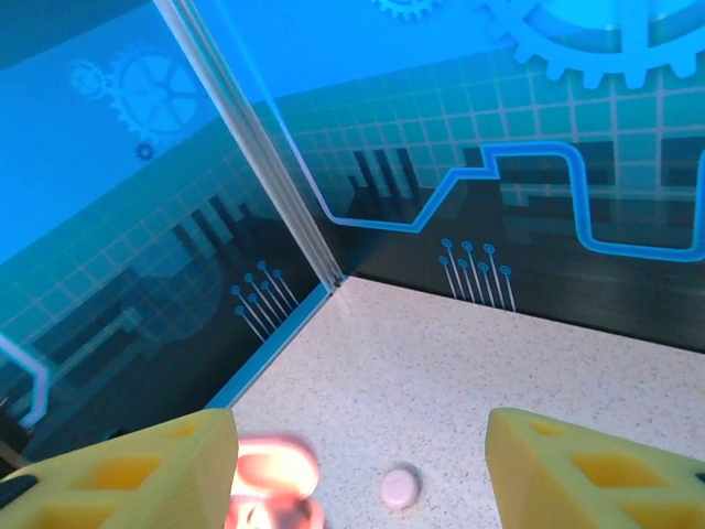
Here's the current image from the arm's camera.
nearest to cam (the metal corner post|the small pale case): The small pale case.
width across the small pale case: 60 millimeters.
